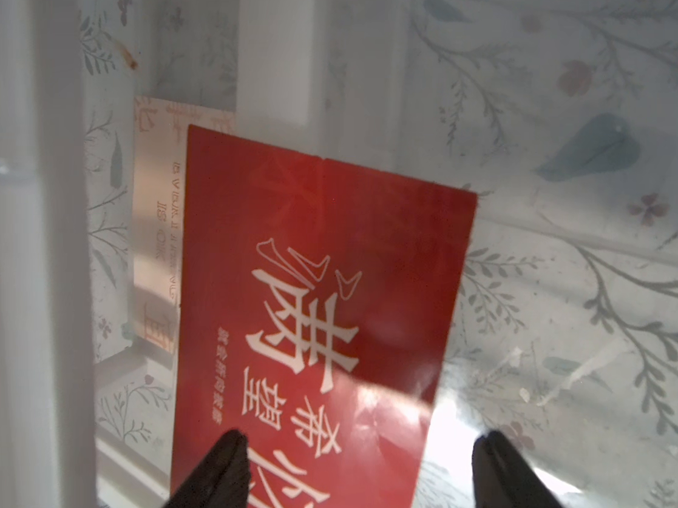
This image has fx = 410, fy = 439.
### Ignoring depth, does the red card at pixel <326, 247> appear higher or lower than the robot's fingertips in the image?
In the image, the red card at pixel <326, 247> appears higher than the robot's fingertips.

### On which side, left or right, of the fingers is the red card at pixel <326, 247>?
Left, I think.

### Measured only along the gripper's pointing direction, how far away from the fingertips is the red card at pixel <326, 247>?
3.1 cm more.

